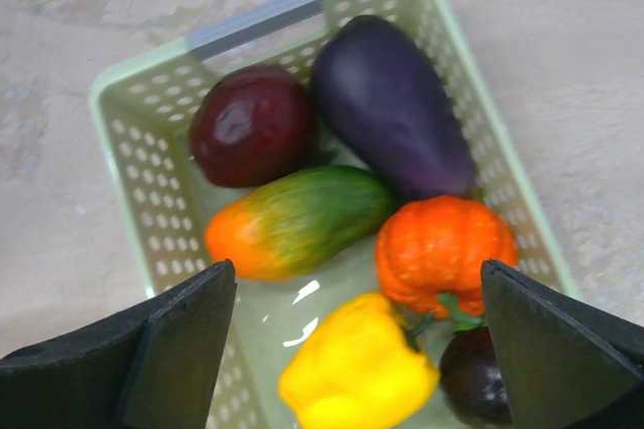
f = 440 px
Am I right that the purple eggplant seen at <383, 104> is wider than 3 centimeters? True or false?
True

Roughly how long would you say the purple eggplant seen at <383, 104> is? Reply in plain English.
Looks like 12.4 centimeters.

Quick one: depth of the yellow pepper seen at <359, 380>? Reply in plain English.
It's about 23.2 centimeters away.

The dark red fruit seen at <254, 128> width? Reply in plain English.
I'd put it at 8.0 centimeters.

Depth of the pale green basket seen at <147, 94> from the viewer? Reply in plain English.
27.0 centimeters from the camera.

